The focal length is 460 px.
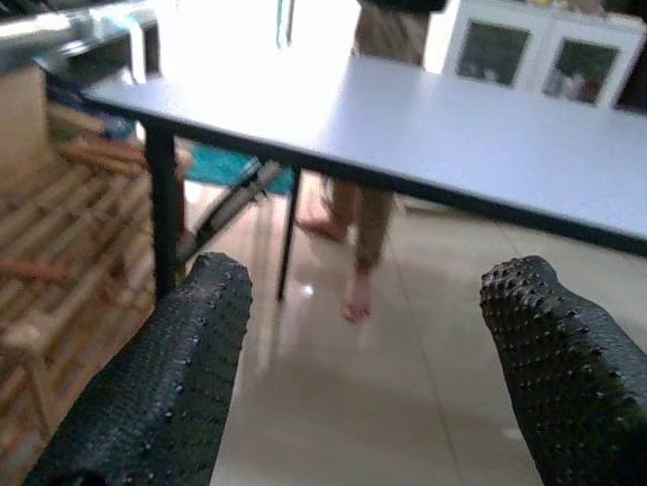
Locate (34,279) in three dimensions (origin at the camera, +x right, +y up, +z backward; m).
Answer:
(-0.358, -0.045, -0.577)

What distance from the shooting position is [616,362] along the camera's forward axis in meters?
0.06

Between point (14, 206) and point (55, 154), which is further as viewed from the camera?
point (55, 154)

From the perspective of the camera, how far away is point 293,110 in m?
0.54

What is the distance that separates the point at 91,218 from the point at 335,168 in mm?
487

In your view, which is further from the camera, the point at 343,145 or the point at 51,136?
the point at 51,136

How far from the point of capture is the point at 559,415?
70mm

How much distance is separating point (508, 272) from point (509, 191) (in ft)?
1.16

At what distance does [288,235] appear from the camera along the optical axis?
112.8cm

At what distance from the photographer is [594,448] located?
6.2 centimetres

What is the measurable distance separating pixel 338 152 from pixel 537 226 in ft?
0.64

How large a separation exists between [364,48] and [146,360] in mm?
1203

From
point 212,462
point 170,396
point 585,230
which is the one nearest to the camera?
point 170,396

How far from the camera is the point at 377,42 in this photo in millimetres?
1135

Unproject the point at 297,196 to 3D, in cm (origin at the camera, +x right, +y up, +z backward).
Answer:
(-6.1, 10.7, -105.9)

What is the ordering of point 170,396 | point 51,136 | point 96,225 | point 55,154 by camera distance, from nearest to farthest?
point 170,396, point 96,225, point 55,154, point 51,136

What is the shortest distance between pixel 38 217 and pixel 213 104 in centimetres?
41.0

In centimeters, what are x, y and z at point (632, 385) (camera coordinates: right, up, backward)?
(4.1, -1.9, -6.0)

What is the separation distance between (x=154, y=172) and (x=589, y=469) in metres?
0.54

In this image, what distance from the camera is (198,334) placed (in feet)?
0.23

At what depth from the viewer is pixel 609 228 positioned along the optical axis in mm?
384

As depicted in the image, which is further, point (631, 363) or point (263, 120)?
point (263, 120)

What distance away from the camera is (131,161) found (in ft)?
2.94
